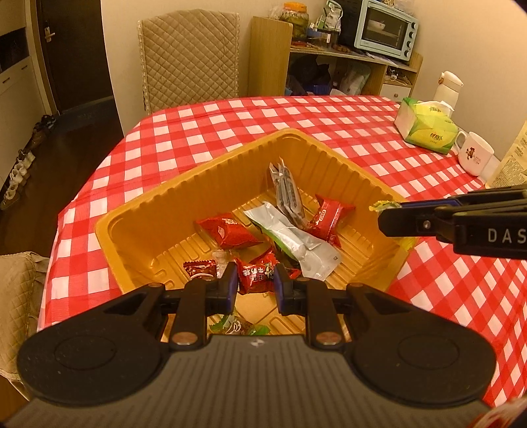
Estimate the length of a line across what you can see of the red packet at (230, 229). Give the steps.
Physical size ~ 3.1 cm
Edge pixels: (218, 244), (238, 222)
Size in the image = sqrt((238 - 218)**2 + (244 - 222)**2) = 30 px
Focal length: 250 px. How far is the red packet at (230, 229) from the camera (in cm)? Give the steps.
Distance from the camera = focal length * physical size / size in the image = 250 * 3.1 / 30 = 25.8 cm
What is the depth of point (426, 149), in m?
0.469
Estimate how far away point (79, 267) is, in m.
0.227
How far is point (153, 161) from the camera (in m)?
0.357
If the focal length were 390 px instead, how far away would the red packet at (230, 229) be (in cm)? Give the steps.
Distance from the camera = focal length * physical size / size in the image = 390 * 3.1 / 30 = 40.3 cm
